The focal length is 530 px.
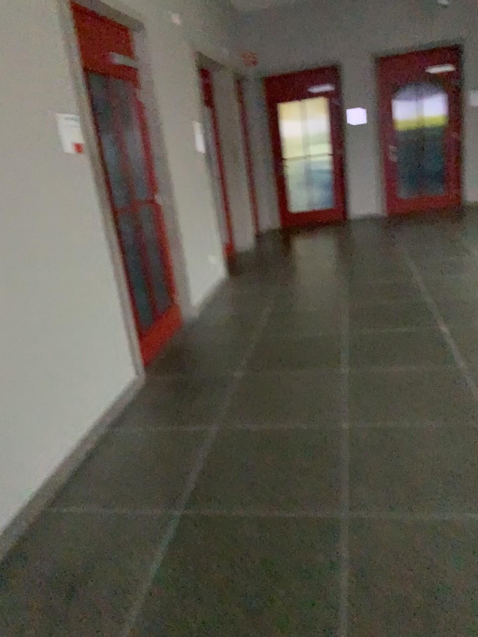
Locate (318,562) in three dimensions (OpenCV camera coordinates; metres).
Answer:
(0.28, 0.88, 1.86)

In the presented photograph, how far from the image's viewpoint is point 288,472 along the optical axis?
2.39 metres

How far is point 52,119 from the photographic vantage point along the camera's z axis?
2707mm

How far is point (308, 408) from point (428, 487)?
0.88 m

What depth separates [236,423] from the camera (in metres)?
2.88

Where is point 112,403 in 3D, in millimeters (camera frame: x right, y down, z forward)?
(-744, 542, 3143)

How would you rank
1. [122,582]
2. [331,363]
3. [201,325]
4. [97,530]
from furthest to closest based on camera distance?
[201,325], [331,363], [97,530], [122,582]

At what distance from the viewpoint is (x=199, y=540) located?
2.05 m

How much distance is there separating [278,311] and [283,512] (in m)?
2.68

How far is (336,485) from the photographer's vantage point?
226 centimetres

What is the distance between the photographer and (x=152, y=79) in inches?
168

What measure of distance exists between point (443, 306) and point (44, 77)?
3.28 m

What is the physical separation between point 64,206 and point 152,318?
154 cm

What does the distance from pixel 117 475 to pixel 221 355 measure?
147 centimetres

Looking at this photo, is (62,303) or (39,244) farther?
(62,303)

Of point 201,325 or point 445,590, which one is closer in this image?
point 445,590

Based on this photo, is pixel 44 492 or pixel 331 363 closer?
pixel 44 492

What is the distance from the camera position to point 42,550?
2100 millimetres

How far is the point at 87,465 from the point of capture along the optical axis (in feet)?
8.65

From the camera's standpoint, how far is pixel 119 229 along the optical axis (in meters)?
3.59

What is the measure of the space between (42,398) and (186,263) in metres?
2.49

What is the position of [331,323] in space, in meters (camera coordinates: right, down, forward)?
(0.74, 0.09, 4.21)

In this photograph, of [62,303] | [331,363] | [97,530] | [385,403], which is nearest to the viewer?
[97,530]
